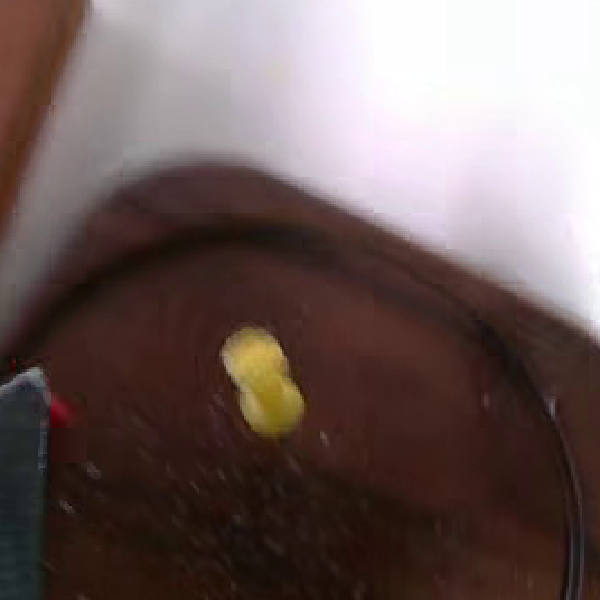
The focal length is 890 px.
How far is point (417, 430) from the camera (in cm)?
12.7
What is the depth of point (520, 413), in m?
0.13
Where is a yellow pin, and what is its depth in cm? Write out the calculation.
Pixel: (272, 404)
Opposite edges: (241, 329), (284, 433)
Apparent size = sqrt((284 - 241)**2 + (433 - 329)**2) = 113 px
Physical size ~ 1.6 cm
Distance = focal length * physical size / apparent size = 890 * 1.6 / 113 = 12.6 cm
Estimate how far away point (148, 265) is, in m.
0.13
